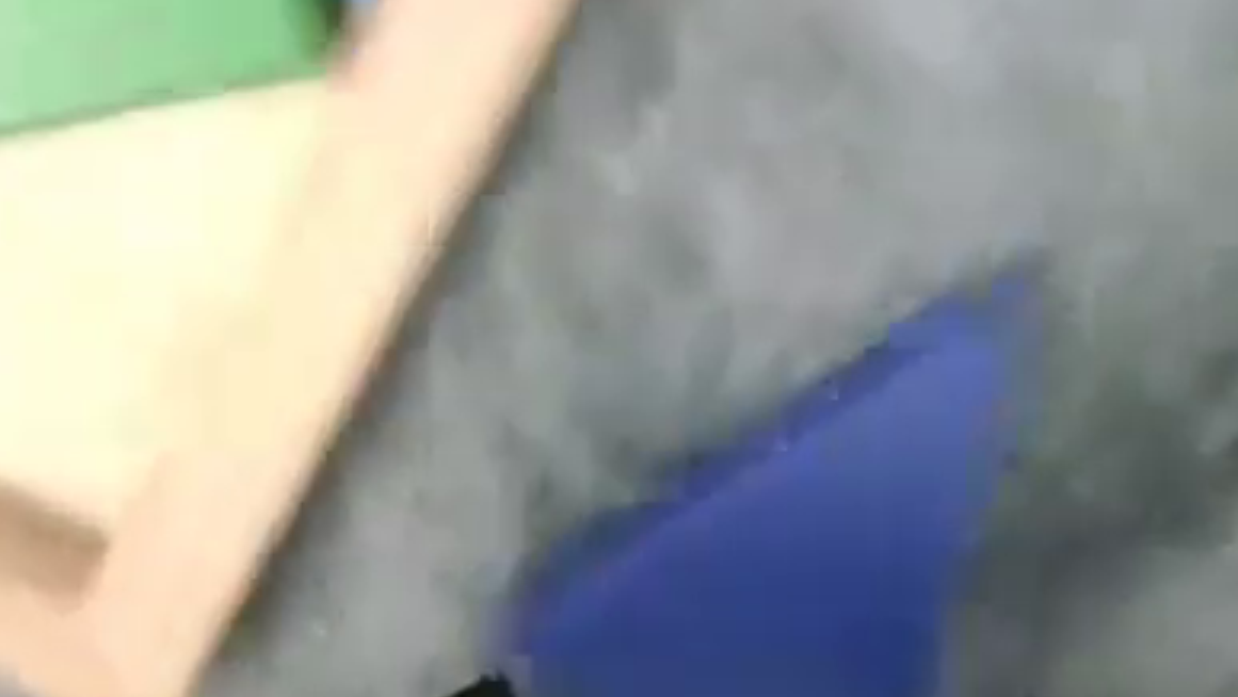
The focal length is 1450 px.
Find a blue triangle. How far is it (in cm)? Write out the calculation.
Position in the image: (734, 644)
Endpoints: (574, 544), (938, 644)
Size in pixels = √((938 - 574)² + (644 - 544)²) = 377 px
True size ≈ 3.0 cm
Depth = focal length × true size / size in pixels = 1450 × 3.0 / 377 = 11.5 cm
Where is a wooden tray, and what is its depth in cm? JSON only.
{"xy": [11, 398], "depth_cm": 11.3}
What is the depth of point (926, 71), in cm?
10.5
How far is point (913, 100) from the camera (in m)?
0.106
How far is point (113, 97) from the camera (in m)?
0.095
